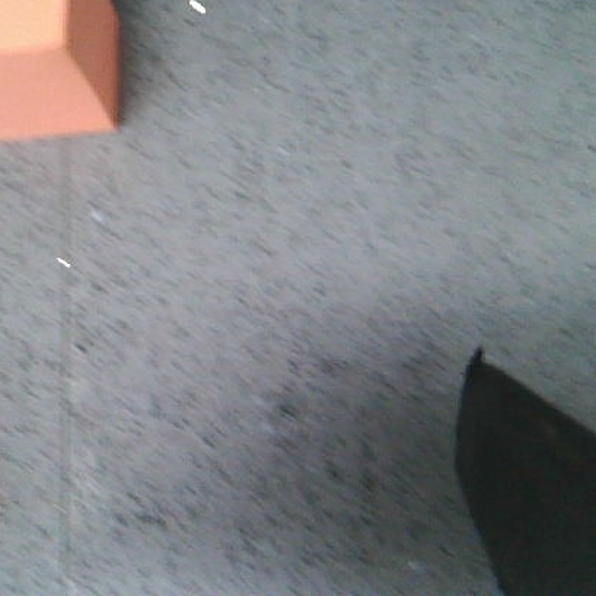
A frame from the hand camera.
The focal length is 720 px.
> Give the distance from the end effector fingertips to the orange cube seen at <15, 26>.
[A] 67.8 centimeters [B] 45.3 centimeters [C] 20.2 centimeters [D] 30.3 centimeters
C
